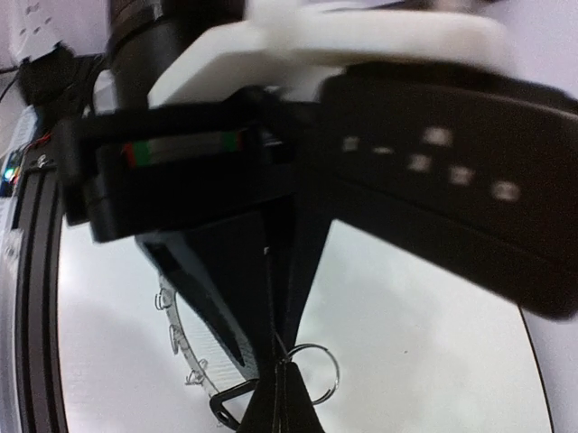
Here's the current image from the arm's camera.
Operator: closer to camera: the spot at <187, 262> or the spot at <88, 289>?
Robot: The spot at <187, 262>
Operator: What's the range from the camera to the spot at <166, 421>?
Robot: Approximately 0.251m
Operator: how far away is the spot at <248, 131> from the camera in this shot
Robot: Approximately 0.077m
